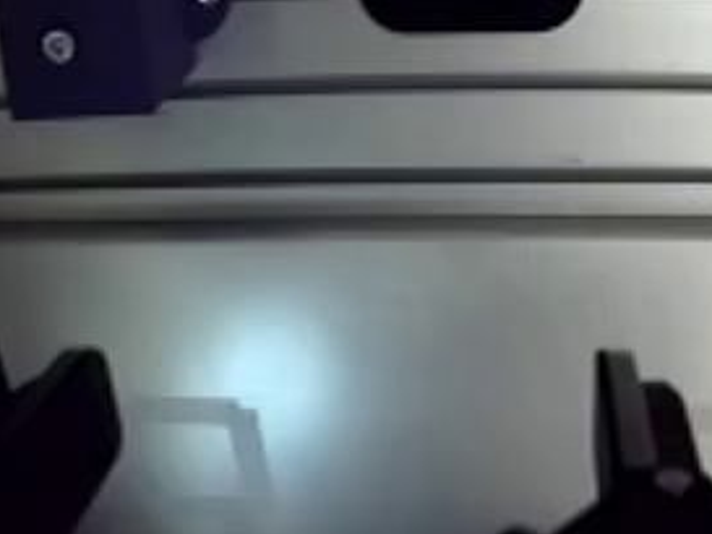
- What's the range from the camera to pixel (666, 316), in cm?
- 51.5 centimetres
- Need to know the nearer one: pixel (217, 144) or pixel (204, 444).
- Pixel (217, 144)
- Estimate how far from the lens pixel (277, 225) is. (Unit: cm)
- 53.3 centimetres
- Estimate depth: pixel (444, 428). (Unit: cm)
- 57.3 centimetres
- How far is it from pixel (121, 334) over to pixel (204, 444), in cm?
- 8.7 centimetres
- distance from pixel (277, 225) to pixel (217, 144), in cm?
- 5.4 centimetres
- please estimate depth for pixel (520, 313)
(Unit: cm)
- 52.9 centimetres
